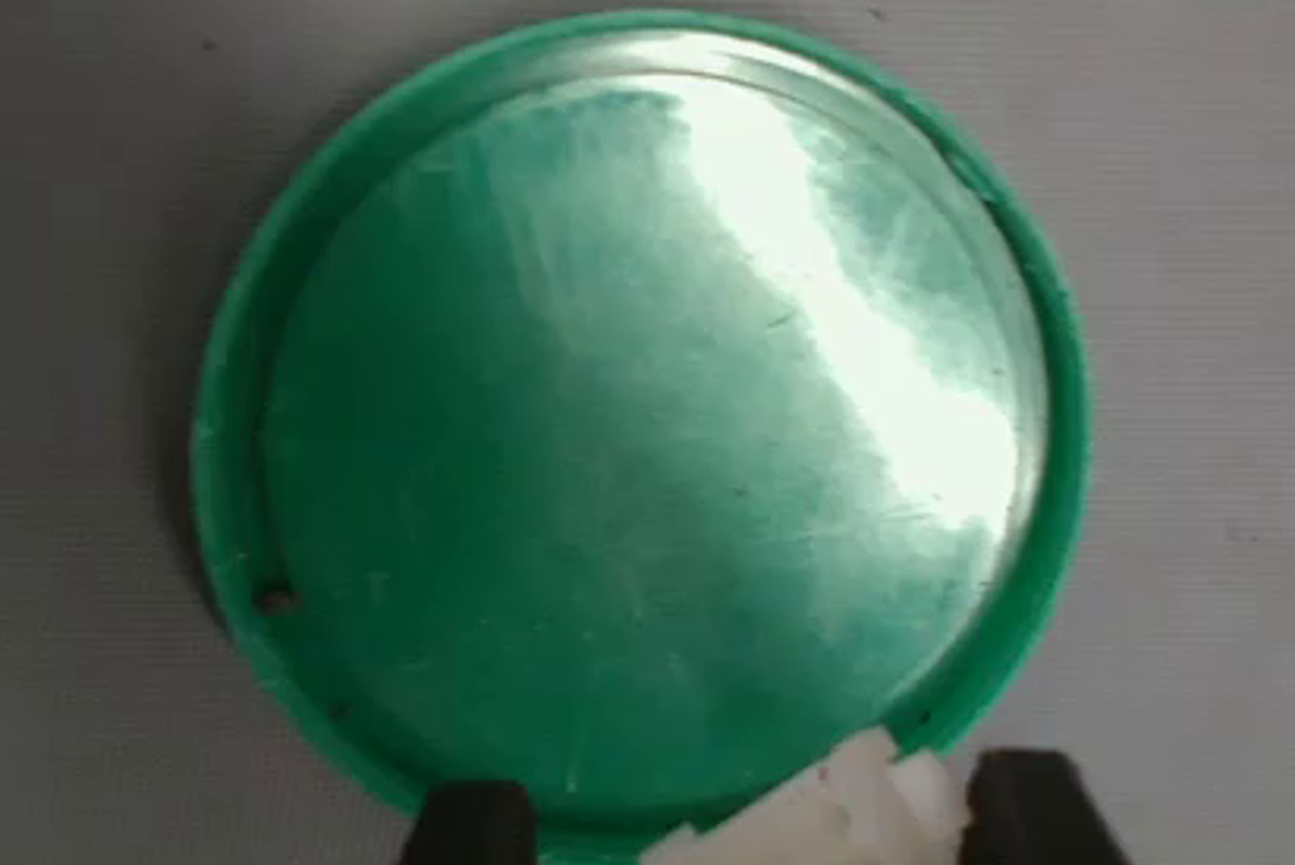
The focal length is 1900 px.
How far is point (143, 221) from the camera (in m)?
0.18
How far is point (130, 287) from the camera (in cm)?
18.0
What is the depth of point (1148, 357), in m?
0.20
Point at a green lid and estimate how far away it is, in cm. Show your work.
Location: (642, 423)
Edge pixels: (213, 582), (1051, 266)
Apparent span = √((1051 - 213)² + (582 - 266)²) = 896 px
Actual span ≈ 8.7 cm
Distance = focal length · actual span / apparent span = 1900 · 8.7 / 896 = 18.4 cm
